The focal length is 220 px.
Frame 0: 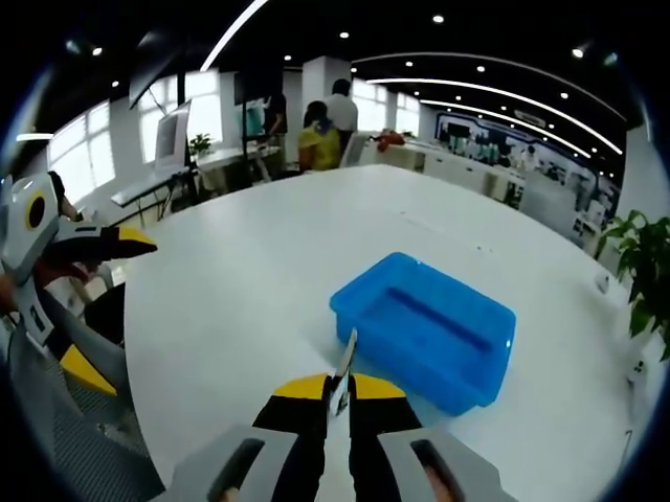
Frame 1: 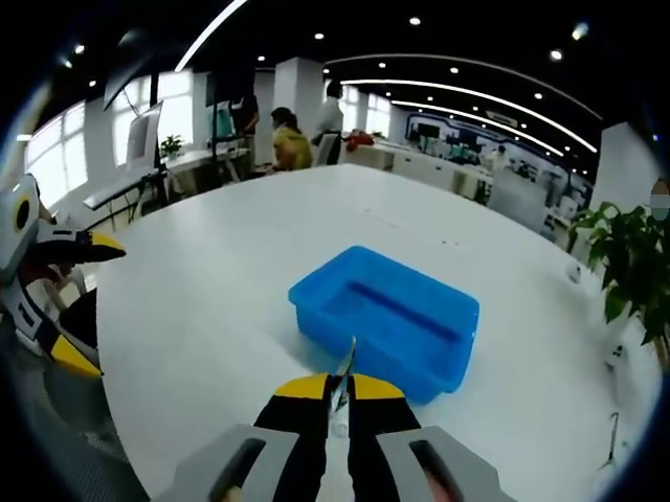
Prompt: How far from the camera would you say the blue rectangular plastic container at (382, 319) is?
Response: ~24.5 cm.

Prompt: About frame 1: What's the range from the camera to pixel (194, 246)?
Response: ~34.1 cm.

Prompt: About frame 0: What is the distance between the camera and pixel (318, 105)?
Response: ~144.7 cm.

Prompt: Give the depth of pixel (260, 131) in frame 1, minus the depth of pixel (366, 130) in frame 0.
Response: -100.9 cm.

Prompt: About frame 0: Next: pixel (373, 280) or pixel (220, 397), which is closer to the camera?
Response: Pixel (220, 397).

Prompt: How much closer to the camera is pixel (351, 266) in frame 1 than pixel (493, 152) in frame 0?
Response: 317.2 cm.

